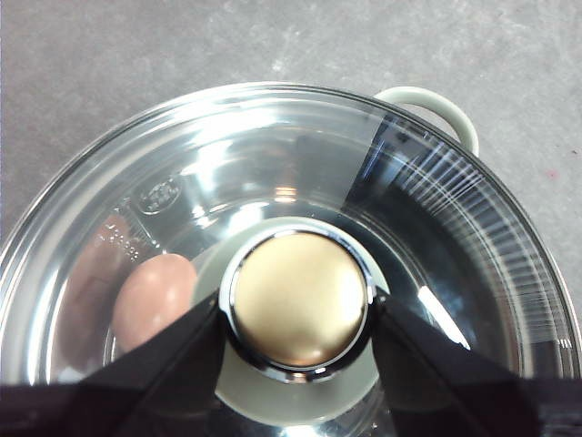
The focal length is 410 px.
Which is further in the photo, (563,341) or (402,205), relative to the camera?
(402,205)

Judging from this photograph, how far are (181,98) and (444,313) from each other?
0.619 ft

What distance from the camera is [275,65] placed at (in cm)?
39.6

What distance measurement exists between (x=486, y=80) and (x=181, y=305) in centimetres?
36.1

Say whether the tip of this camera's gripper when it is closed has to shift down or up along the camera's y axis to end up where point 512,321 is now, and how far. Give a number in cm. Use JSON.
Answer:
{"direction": "down", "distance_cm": 2.3}

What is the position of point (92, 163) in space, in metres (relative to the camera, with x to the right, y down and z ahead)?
(-0.096, -0.026, 0.194)

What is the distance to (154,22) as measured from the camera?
40.3 cm

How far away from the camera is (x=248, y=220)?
0.247 metres

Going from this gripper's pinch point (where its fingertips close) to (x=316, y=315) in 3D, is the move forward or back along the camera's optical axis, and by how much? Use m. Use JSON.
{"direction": "back", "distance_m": 0.021}

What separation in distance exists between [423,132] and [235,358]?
156 mm

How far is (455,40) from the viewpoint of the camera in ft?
1.407

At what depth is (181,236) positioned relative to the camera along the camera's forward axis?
23.7 centimetres

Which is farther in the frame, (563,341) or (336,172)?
(336,172)

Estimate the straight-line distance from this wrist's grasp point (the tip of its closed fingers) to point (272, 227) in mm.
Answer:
29

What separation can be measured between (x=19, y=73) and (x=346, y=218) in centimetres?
32.7

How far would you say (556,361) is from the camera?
183mm

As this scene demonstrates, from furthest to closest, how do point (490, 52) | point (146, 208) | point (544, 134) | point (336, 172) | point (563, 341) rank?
point (490, 52) → point (544, 134) → point (336, 172) → point (146, 208) → point (563, 341)

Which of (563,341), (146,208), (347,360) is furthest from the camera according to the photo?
(146,208)

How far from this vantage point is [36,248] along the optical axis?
17.7cm

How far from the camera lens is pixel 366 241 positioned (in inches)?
10.59

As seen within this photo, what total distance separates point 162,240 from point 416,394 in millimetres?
173

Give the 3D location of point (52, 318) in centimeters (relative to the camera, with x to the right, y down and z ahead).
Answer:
(-10.6, 4.3, 17.9)

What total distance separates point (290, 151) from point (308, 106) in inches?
1.05

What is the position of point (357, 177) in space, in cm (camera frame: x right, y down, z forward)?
(3.5, -2.5, 24.3)

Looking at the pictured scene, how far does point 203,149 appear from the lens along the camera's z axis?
21.6cm

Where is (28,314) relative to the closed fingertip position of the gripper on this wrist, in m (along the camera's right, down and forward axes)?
(-0.111, 0.013, 0.038)

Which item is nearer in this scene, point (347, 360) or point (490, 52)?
point (347, 360)
